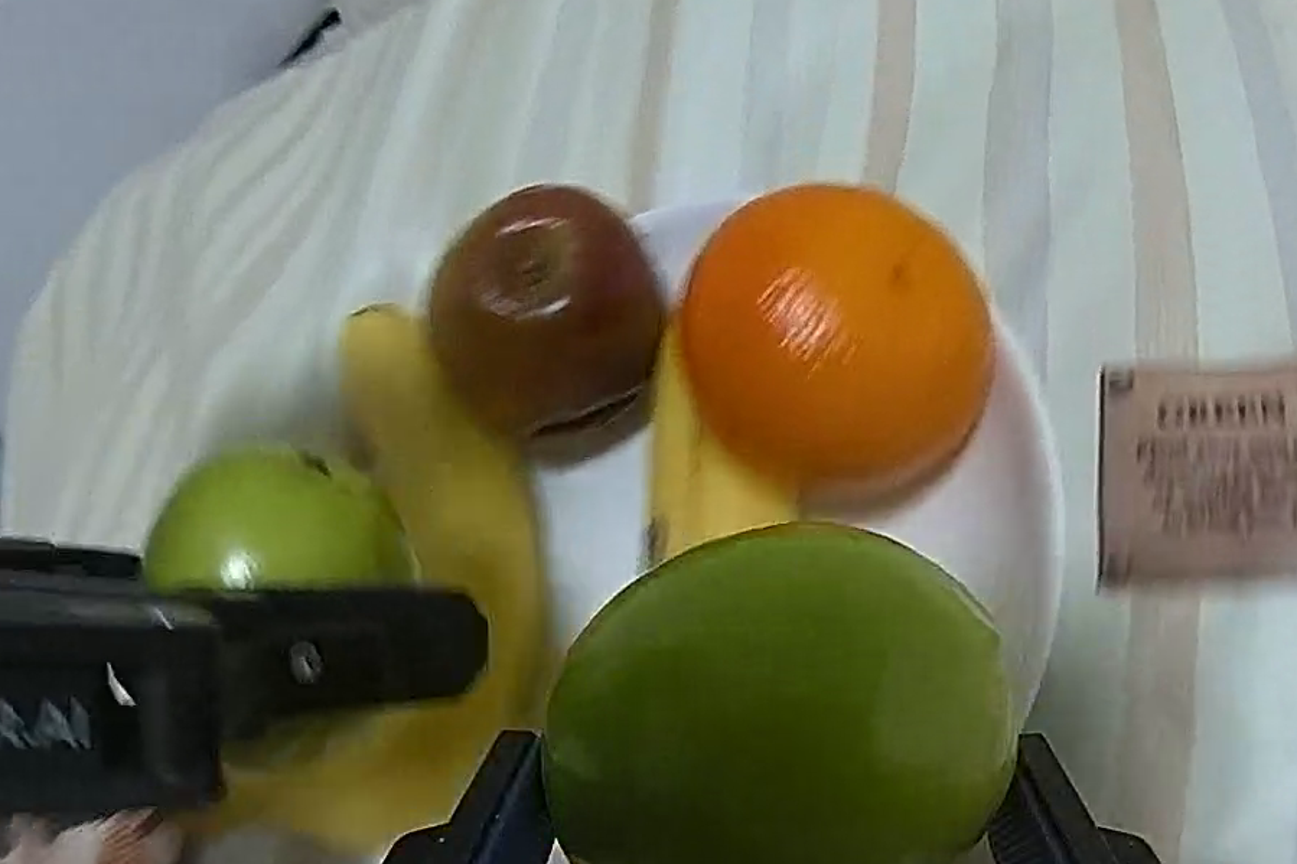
(1) When swapping the orange at (x=834, y=323) and the brown fruit at (x=546, y=297), which object travels toward the left of the frame: the orange at (x=834, y=323) or the brown fruit at (x=546, y=297)?
Solution: The orange
(2) If the robot exchanged the positions of the orange at (x=834, y=323) and the brown fruit at (x=546, y=297), would the brown fruit at (x=546, y=297) appear on the left or right of the orange at (x=834, y=323)?
Solution: Right
